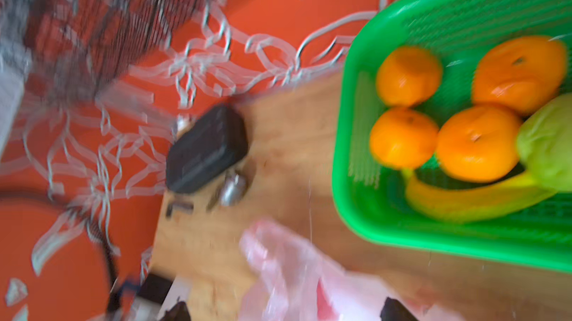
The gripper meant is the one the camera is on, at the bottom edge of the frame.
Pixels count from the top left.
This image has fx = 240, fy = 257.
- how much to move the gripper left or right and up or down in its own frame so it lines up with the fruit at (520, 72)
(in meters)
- Aligning the claw with the fruit at (520, 72) in the end effector's frame takes 0.229 m to the right and 0.072 m up.
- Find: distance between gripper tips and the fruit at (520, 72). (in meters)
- approx 0.311 m
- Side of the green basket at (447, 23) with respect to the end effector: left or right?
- Right.
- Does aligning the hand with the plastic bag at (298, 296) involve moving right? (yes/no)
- yes
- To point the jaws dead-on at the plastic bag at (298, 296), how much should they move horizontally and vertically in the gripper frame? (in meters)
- It's 0.010 m to the right and 0.156 m down.
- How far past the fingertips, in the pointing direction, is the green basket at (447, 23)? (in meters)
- That'd be 0.268 m.
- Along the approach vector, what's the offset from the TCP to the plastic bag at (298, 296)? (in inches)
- That'd be 5.3 in.
